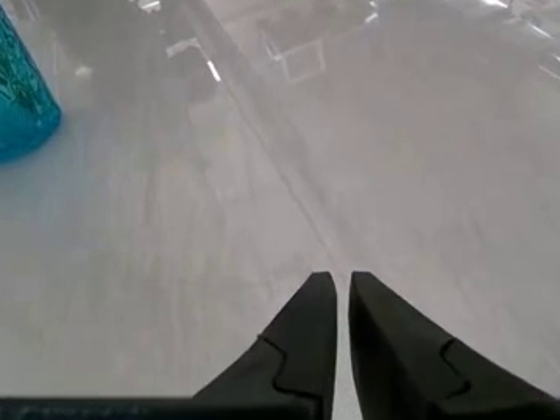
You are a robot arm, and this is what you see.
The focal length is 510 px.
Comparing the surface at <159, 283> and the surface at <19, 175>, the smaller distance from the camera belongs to the surface at <159, 283>.
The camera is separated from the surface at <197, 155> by 27.8 cm.
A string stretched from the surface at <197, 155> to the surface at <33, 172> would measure 9.9 cm.
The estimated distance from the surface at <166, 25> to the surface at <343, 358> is 36.2 cm.
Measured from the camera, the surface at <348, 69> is 30.9 cm away.
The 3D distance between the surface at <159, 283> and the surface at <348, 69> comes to 17.5 cm.
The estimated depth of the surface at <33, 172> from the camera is 29.5 cm.
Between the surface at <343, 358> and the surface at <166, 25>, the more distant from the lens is the surface at <166, 25>.
